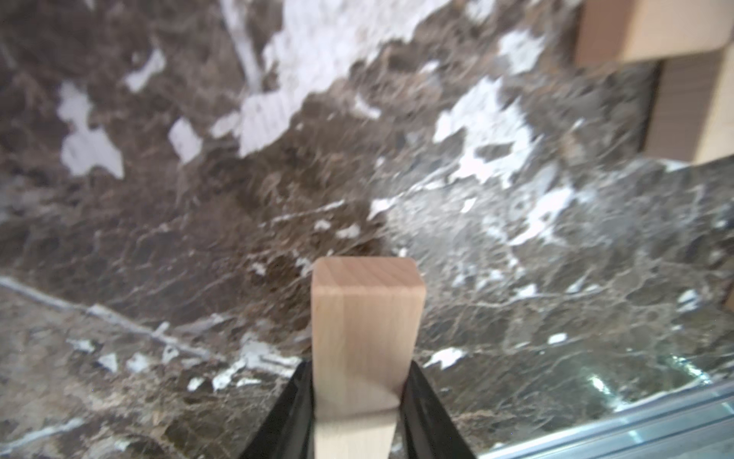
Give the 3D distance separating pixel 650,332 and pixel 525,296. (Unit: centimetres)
8.2 cm
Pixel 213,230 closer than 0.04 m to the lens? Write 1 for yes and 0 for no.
0
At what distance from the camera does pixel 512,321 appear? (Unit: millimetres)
113 mm
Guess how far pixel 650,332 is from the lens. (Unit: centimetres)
12.9 cm
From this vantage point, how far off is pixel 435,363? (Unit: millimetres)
118 mm
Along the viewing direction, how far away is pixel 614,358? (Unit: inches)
5.3 in
